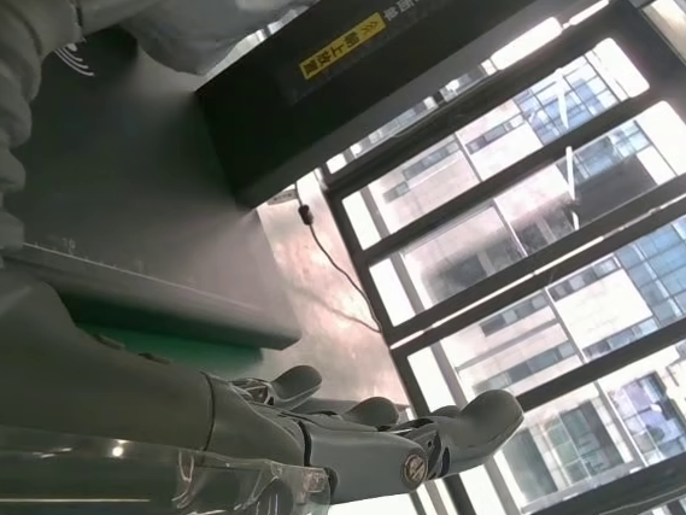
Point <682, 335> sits 230 cm from the camera.
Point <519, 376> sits 266 cm from the camera.
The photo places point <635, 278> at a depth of 249 cm.
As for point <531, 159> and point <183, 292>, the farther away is point <531, 159>.
